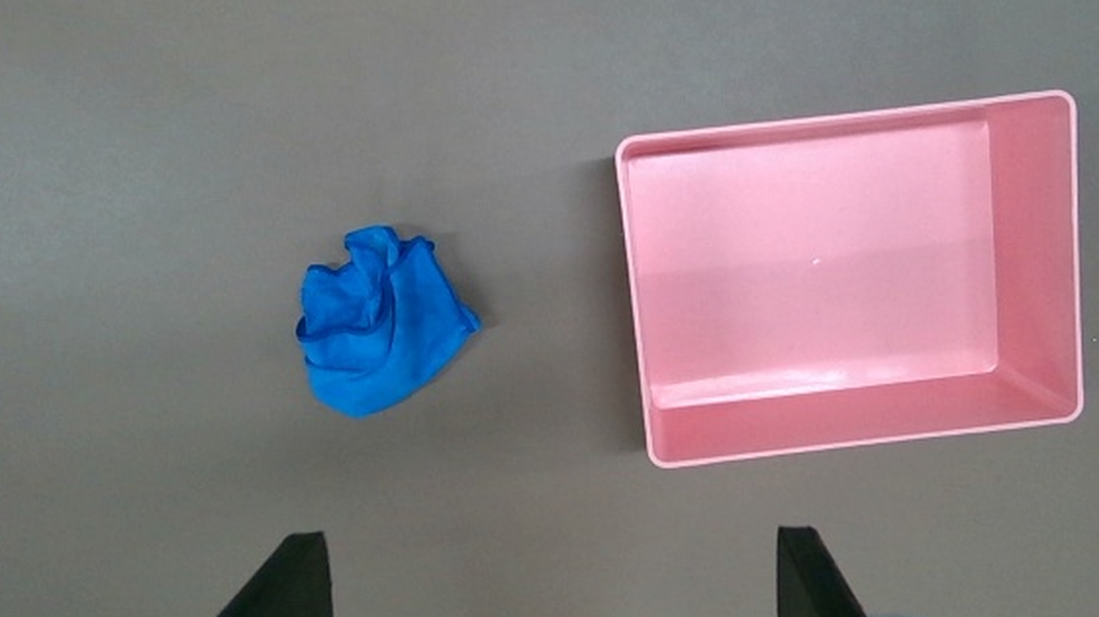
From the camera, how far is the blue cloth at column 384, row 324? Report lengths in cm. A rough figure will do. Use a full sentence.
=> Looking through the camera, the blue cloth at column 384, row 324 is about 61 centimeters away.
Let me know whether the blue cloth at column 384, row 324 exceeds 7.7 centimeters in width. (Y/N)
=> Y
depth of the pink rectangular bin at column 855, row 279
Report lengths in cm. A rough figure will do. Use a full sentence.
=> From the viewpoint of this photo, the pink rectangular bin at column 855, row 279 is 63 centimeters away.
